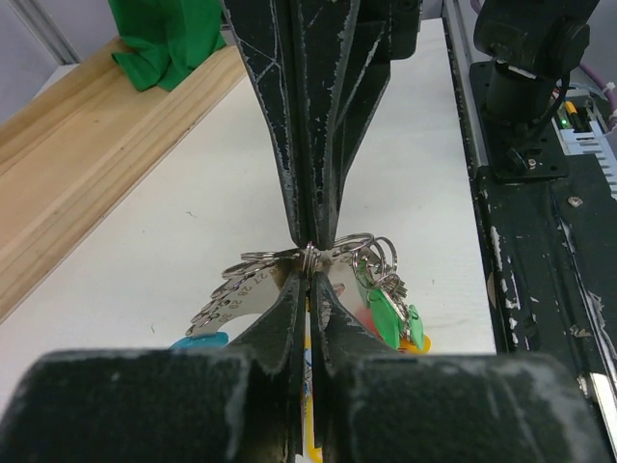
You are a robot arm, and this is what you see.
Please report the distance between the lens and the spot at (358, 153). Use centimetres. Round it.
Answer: The camera is 44 cm from the spot at (358, 153).
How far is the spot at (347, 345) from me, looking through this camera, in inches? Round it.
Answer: The camera is 3 in from the spot at (347, 345).
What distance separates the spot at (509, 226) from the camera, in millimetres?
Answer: Around 351 mm.
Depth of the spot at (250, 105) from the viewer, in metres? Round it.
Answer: The depth is 0.53 m.
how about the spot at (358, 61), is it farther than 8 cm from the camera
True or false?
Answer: true
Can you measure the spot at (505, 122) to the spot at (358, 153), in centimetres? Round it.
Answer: Just about 16 cm.
